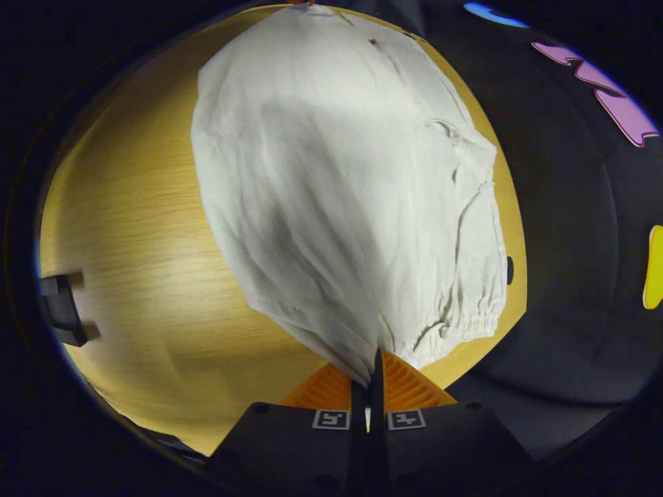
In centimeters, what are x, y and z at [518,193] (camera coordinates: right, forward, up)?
(42.6, 36.4, 15.3)

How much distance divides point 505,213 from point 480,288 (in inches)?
8.19

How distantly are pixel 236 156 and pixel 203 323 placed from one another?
0.377ft

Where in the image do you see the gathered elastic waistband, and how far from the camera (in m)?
[474,317], 0.211 m

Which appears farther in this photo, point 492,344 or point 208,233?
point 492,344

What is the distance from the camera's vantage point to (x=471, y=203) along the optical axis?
23.1cm

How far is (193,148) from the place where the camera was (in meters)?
0.108

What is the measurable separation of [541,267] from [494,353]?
276mm

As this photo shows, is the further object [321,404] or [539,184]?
[539,184]

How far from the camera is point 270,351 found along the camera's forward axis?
4.97 inches

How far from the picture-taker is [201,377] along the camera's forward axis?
103 mm

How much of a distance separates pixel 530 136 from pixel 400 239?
0.481m

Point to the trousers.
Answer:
(335,193)

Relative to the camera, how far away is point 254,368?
4.71 inches

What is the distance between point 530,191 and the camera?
12.91 inches

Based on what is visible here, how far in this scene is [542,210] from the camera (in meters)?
0.307

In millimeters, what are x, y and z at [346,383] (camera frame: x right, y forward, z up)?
(5, 92, -77)

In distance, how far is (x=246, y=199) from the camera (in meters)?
0.120

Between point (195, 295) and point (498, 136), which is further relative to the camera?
point (498, 136)
